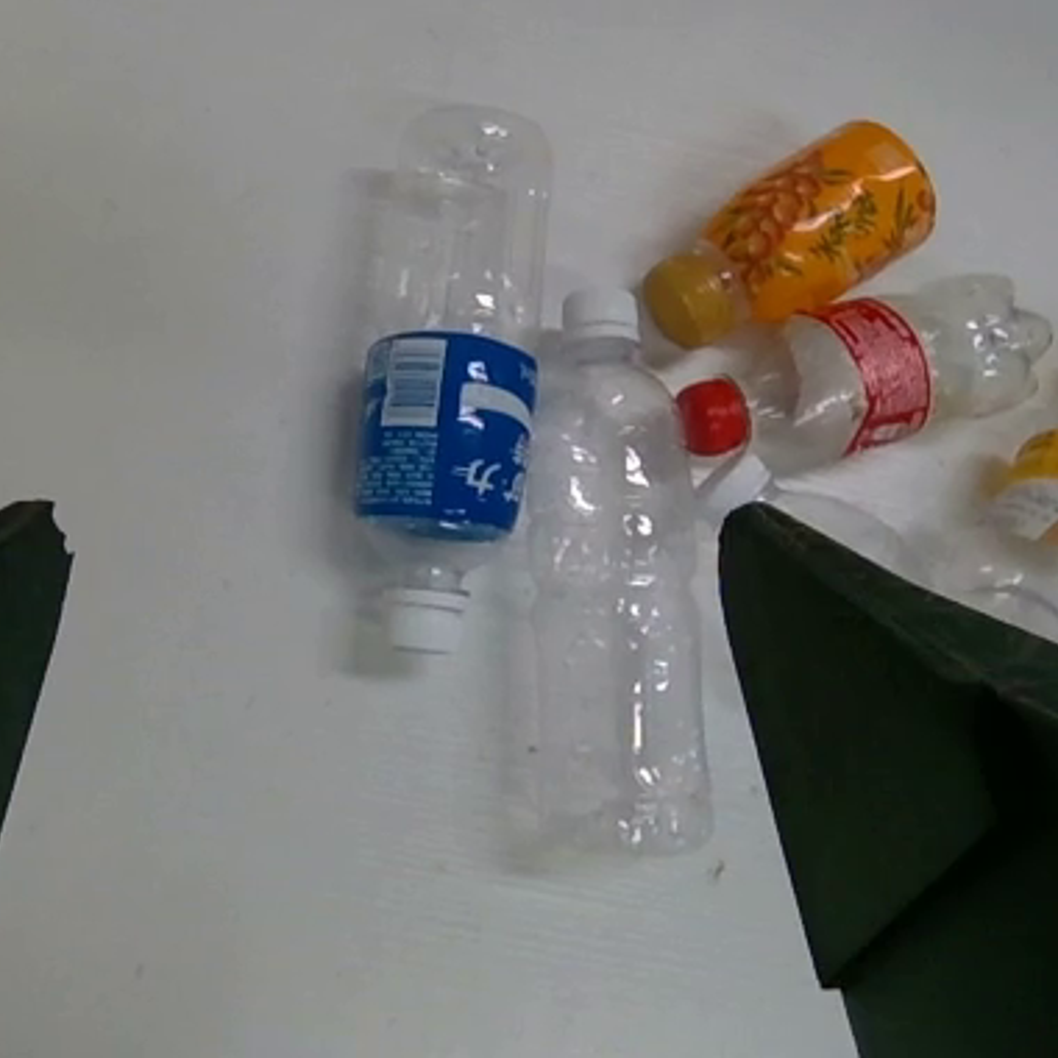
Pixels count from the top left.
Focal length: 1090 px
Suppose the robot spins its wrist half a turn around the camera's viewing axis. Would the orange bottle near (x=842, y=207) then appear left or right of the yellow-capped bottle near (x=1045, y=563)?
[1] left [2] right
2
Which of the white-capped bottle near (x=463, y=201) or the orange bottle near (x=842, y=207) would come nearer the other if slid leftward in the camera's view?
[1] the orange bottle [2] the white-capped bottle
1
If you stood in front of the camera looking at it, would the yellow-capped bottle near (x=1045, y=563) be on your left?
[1] yes [2] no
1
